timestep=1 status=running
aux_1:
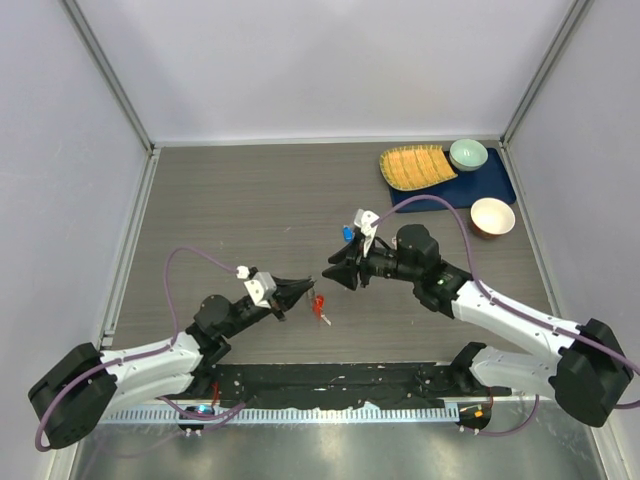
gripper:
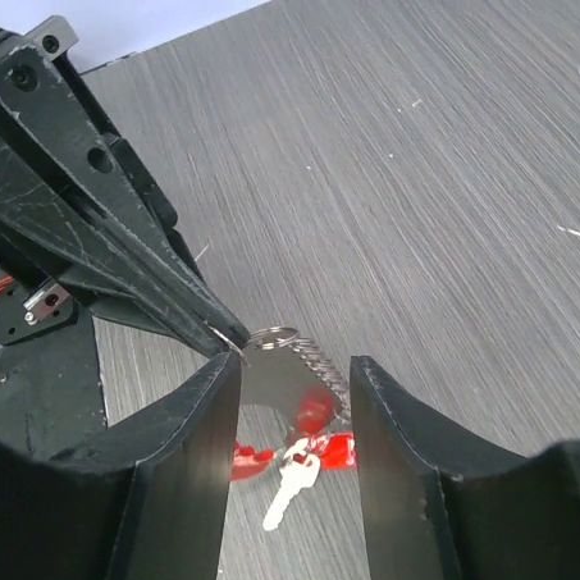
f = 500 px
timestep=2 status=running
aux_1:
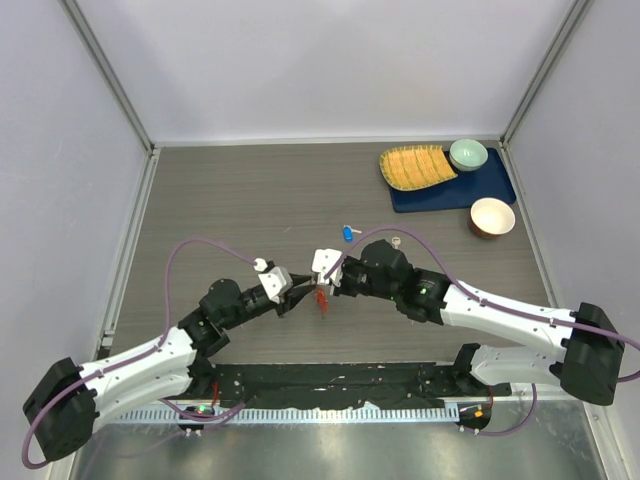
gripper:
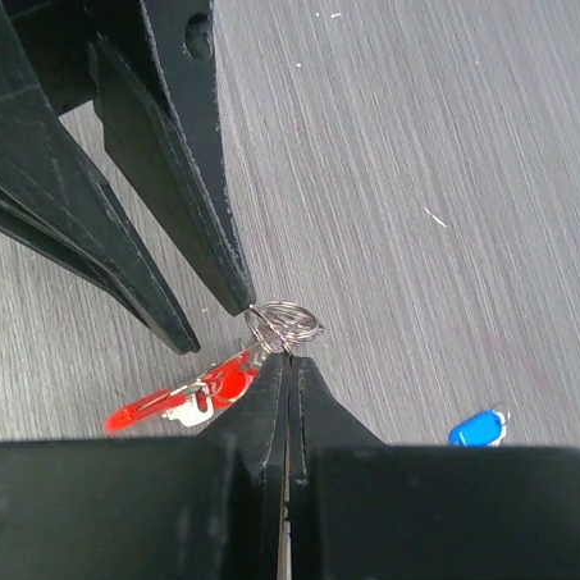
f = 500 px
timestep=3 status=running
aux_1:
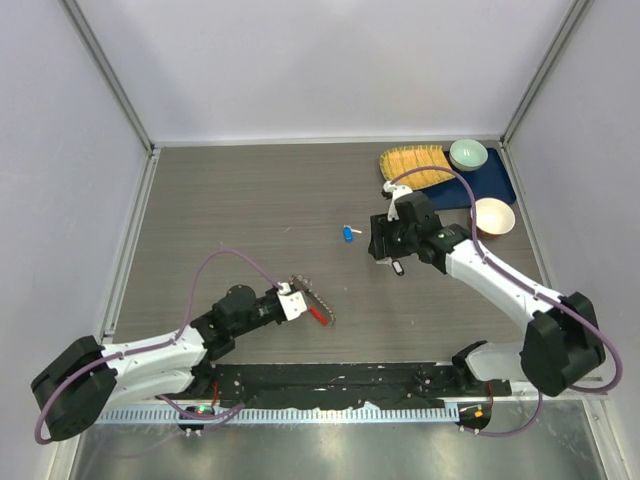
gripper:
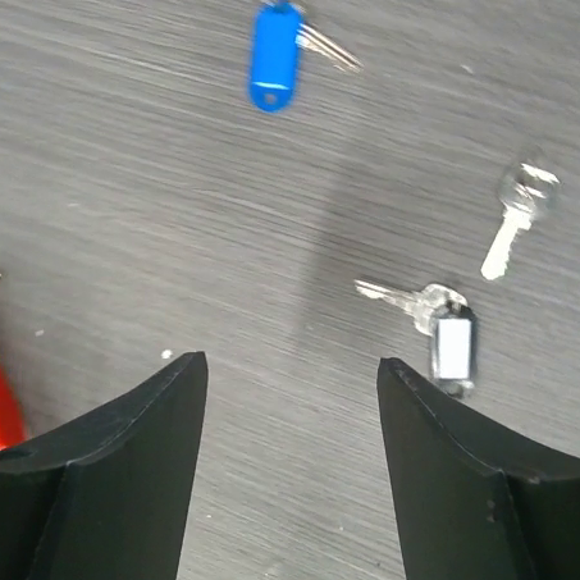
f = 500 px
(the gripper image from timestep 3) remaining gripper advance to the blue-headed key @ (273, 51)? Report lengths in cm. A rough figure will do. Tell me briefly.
Roughly 16 cm ahead of the tips.
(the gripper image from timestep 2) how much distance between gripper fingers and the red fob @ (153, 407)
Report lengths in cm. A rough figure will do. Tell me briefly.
16 cm, roughly.
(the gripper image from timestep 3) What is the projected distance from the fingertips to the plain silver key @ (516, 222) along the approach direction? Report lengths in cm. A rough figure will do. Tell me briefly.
Looks like 9 cm.
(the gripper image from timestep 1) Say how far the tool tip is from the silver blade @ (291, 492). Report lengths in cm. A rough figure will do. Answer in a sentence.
It's 20 cm.
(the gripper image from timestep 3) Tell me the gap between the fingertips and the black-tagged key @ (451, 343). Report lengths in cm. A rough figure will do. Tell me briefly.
12 cm from the fingertips.
